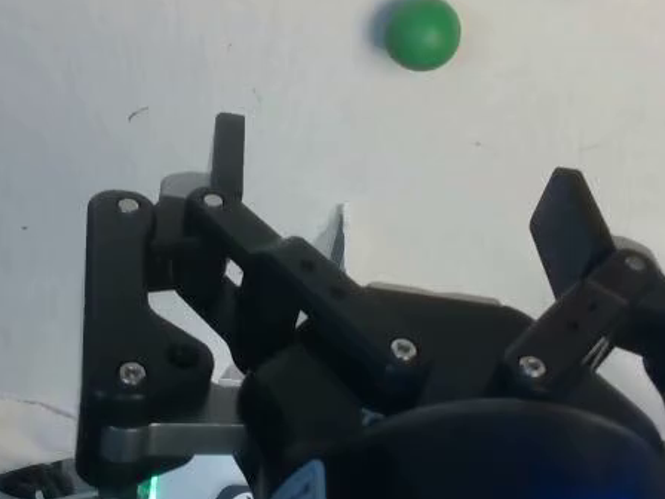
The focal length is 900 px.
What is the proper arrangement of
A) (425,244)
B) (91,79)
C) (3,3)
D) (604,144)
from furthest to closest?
1. (425,244)
2. (604,144)
3. (91,79)
4. (3,3)

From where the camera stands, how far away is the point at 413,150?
0.610 m

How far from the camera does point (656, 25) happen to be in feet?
1.854

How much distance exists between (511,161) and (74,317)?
0.345 m

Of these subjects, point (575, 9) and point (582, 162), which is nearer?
point (575, 9)

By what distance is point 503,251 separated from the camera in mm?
668

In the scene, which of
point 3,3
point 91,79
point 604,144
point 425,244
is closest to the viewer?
point 3,3

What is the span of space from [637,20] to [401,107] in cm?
14.7

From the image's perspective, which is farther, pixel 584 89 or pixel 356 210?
pixel 356 210

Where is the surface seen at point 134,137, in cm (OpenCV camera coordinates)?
(-13.1, -7.4, 59.2)

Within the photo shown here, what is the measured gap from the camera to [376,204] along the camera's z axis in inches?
25.05

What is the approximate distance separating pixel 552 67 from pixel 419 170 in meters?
0.106

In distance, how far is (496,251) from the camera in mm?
668

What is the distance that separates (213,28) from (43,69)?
109 mm

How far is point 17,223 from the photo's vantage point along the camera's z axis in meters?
0.631

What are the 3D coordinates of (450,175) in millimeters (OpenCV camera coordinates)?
(80, -50, 625)

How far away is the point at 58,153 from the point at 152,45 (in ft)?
0.341

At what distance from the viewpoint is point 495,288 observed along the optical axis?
690mm

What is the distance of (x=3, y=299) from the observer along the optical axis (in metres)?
0.674

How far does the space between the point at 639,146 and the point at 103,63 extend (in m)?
0.352

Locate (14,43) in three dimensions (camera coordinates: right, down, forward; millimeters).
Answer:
(-193, -124, 546)

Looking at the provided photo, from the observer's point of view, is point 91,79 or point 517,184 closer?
point 91,79

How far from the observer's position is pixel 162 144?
59.7 cm
